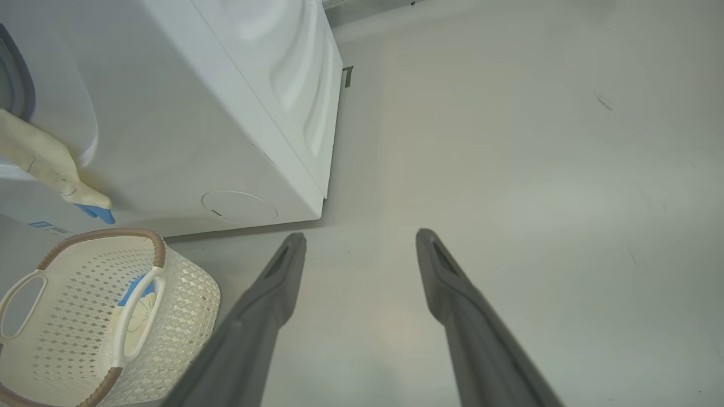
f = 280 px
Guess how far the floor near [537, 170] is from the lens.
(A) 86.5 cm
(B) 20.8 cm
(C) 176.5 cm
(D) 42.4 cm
(D) 42.4 cm
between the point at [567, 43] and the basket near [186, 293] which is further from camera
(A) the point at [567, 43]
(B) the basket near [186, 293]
(A) the point at [567, 43]
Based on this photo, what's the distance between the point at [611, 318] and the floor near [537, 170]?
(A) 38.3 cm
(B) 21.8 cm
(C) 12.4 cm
(B) 21.8 cm
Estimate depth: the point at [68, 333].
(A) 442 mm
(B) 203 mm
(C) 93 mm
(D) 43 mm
(A) 442 mm
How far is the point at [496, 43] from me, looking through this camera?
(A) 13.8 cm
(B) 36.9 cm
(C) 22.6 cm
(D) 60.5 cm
(D) 60.5 cm
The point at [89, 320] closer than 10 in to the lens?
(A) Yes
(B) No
(B) No
